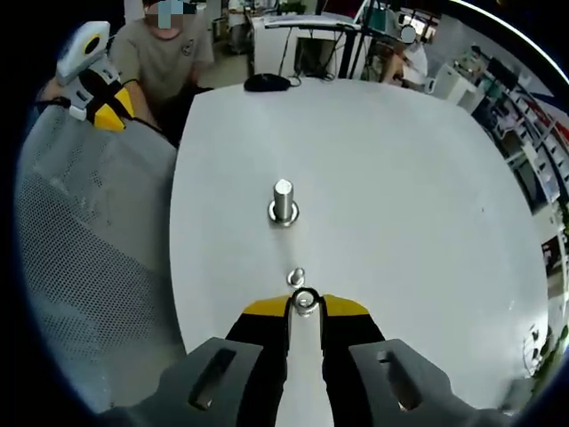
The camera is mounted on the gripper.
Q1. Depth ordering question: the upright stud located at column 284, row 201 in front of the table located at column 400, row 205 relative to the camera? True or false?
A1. true

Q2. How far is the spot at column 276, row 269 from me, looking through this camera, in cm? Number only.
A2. 21.0

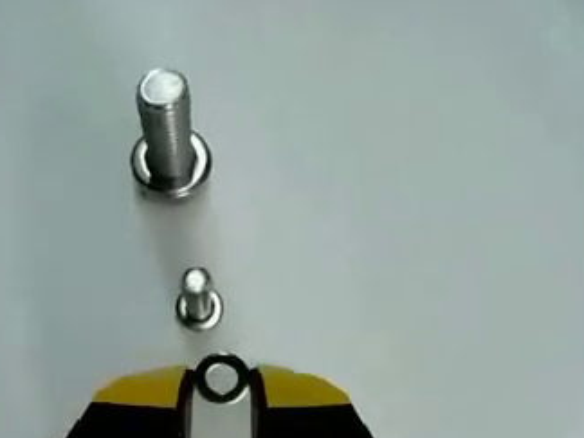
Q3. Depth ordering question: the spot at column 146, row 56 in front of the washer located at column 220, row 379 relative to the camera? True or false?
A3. false

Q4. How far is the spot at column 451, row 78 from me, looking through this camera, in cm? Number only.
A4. 26.2

